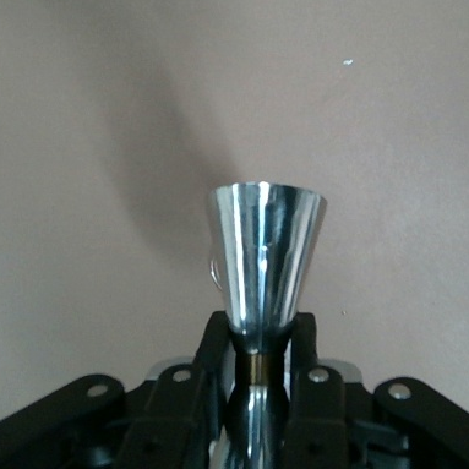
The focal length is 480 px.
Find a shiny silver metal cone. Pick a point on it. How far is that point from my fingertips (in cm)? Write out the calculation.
Where the fingertips would meet: pixel (261, 359), depth: about 16.4 cm
Shiny silver metal cone: pixel (265, 223), depth: about 14.3 cm
Ahead = object depth - fingertip depth = 14.3 - 16.4 = -2.1 cm
Right of the fingertips: about 0.2 cm
Down from the fingertips: about -4.9 cm
Total distance = sqrt(ahead^2 + right^2 + down^2) = sqrt((-2.1)^2 + 0.2^2 + (-4.9)^2) = 5.3 cm
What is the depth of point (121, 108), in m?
0.30
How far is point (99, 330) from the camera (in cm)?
35.5
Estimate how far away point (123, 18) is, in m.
0.28
